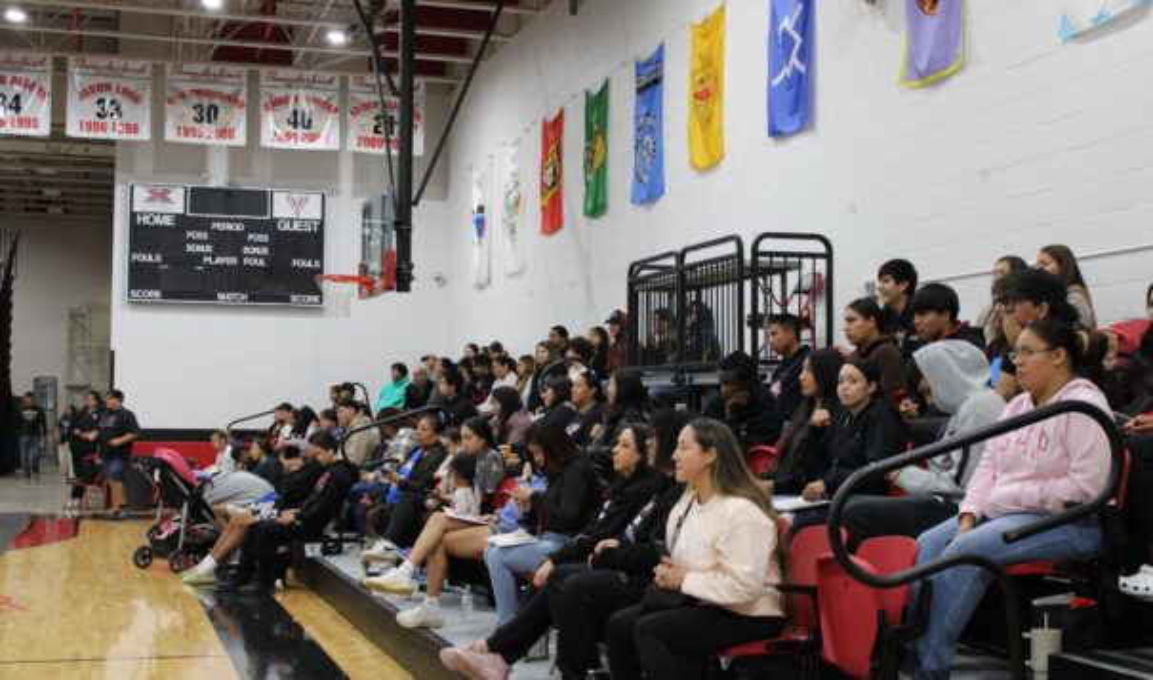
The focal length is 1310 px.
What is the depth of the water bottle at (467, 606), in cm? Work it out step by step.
Edge pixels: (467, 586), (467, 621)
True size ~ 19.1 cm
Apparent size = 621 - 586 = 35 px
Depth = focal length * true size / apparent size = 1310 * 19.1 / 35 = 714.9 cm
